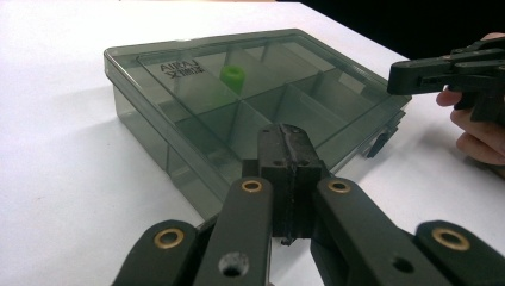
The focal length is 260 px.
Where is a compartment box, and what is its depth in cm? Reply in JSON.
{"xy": [204, 89], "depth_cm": 15.3}
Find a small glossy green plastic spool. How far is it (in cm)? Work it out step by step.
Location: (232, 76)
Endpoints: (220, 71), (243, 83)
Span in pixels = sqrt((243 - 220)^2 + (83 - 71)^2) = 26 px
True span ≈ 1.8 cm
Distance = focal length * true span / span in pixels = 260 * 1.8 / 26 = 18.0 cm
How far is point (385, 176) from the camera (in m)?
0.205
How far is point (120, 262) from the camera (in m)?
0.113
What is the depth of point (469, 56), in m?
0.203
